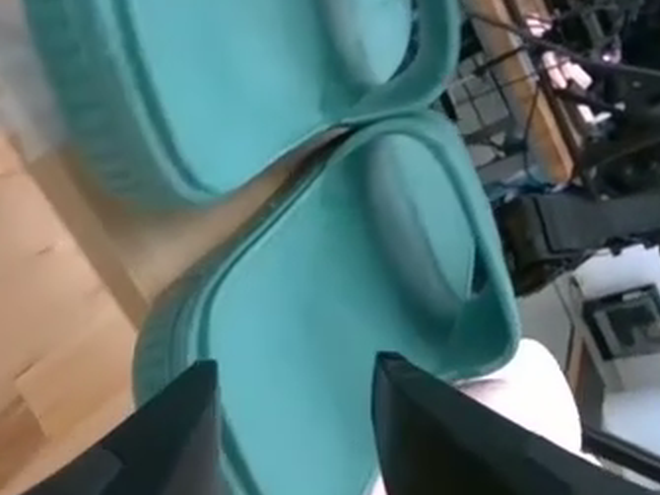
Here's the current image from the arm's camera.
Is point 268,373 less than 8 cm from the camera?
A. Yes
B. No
B

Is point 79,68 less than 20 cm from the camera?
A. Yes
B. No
A

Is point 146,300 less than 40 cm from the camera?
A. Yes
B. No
A

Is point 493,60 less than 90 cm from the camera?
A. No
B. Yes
A

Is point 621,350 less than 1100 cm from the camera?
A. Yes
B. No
A

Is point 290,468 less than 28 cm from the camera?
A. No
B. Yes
B

